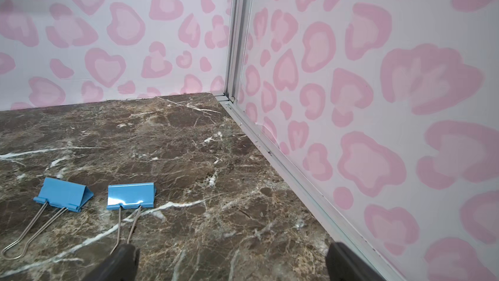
the blue clip at (64, 194) along-axis offset from the gripper tips: 11.4cm
the blue clip at (64, 194) left-right offset from the gripper axis: left 18.9cm
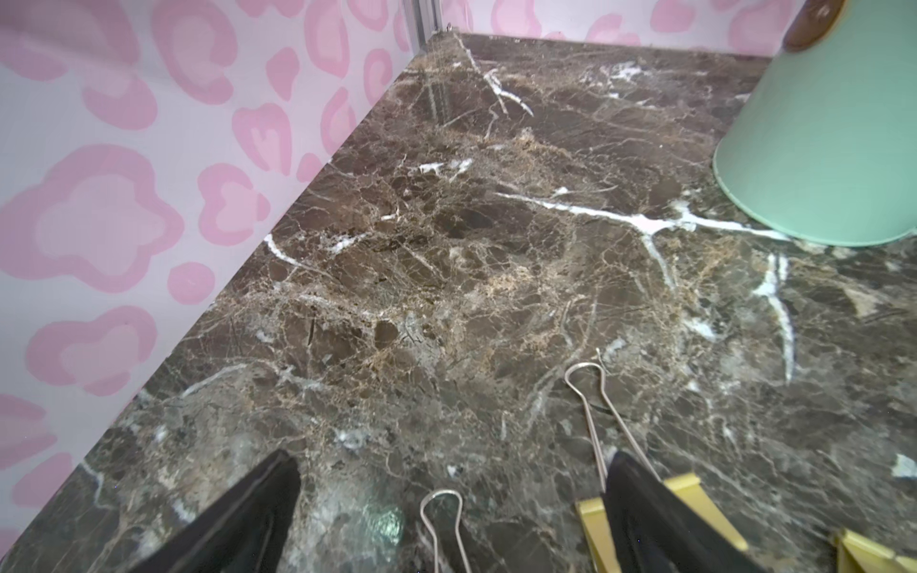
the yellow clip at (686, 488) along-axis offset from the gripper tips: 1.9cm
the yellow clip at (686, 488) left-right offset from the gripper axis: right 9.7cm
